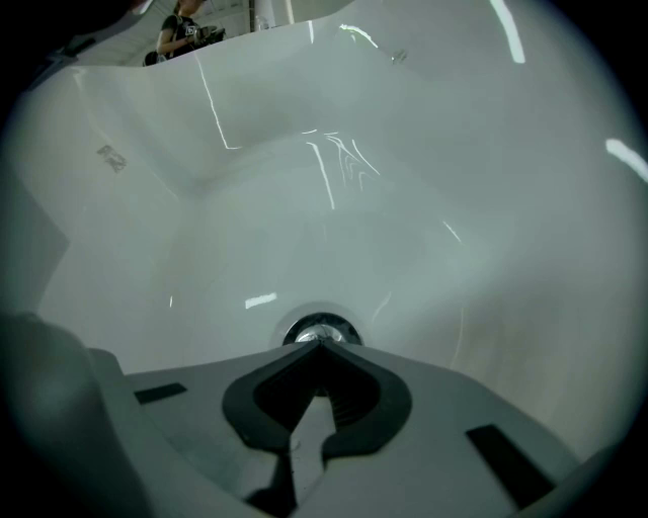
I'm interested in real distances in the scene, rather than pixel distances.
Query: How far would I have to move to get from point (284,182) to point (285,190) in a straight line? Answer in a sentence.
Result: The real-world distance between point (284,182) and point (285,190) is approximately 2.4 centimetres.
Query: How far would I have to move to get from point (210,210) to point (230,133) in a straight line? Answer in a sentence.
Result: The real-world distance between point (210,210) and point (230,133) is approximately 31.1 centimetres.
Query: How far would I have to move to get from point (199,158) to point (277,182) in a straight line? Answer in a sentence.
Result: The real-world distance between point (199,158) and point (277,182) is approximately 30.7 centimetres.
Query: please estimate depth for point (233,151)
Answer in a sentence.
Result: The estimated depth of point (233,151) from the camera is 35.2 centimetres.
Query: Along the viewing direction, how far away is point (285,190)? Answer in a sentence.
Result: The z-distance from the camera to point (285,190) is 29.9 centimetres.
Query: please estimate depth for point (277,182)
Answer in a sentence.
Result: Measured from the camera, point (277,182) is 30.5 centimetres away.
